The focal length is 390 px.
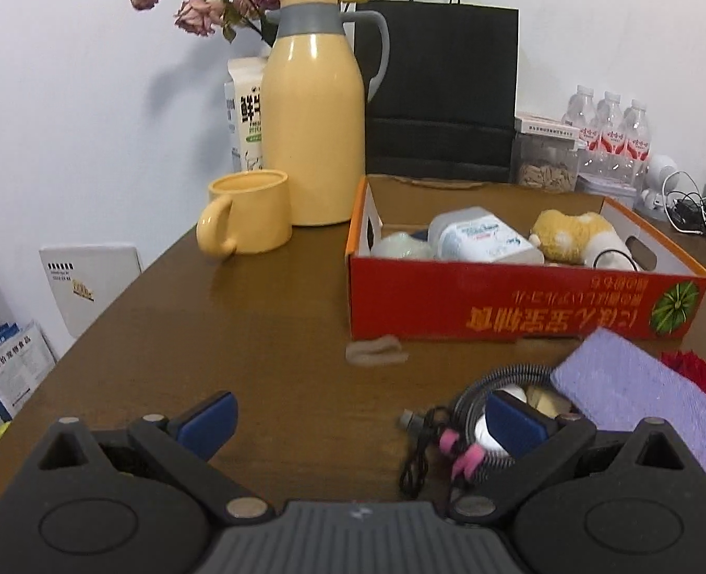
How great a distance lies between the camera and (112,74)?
0.661 meters

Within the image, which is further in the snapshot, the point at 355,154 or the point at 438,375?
the point at 355,154

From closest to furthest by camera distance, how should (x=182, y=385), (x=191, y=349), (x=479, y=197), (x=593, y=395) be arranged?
(x=593, y=395) < (x=182, y=385) < (x=191, y=349) < (x=479, y=197)

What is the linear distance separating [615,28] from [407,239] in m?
0.669

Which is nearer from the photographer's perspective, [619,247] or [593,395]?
[593,395]

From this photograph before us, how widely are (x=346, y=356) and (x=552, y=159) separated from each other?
0.489m

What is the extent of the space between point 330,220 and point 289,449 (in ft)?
1.119

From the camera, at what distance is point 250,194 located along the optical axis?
40.3 cm

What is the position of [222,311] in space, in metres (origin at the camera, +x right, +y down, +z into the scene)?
(-0.118, 0.021, 0.337)

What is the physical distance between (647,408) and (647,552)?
7.57 inches

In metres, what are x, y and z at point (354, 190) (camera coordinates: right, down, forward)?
(0.001, -0.127, 0.503)

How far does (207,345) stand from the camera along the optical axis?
11.62 inches

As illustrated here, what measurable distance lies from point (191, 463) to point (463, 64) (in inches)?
24.09

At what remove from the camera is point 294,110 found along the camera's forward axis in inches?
17.05

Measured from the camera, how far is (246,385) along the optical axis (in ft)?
0.842

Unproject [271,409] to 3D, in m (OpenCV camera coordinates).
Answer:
(-0.053, 0.078, 0.238)

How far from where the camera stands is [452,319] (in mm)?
278

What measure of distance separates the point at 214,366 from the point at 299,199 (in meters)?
0.271

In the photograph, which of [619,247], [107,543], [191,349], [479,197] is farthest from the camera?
[479,197]

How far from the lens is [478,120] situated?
1.789ft

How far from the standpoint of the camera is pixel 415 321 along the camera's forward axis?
0.282 m

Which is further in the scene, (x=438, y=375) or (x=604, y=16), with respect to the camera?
(x=604, y=16)

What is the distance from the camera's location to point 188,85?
0.669 metres
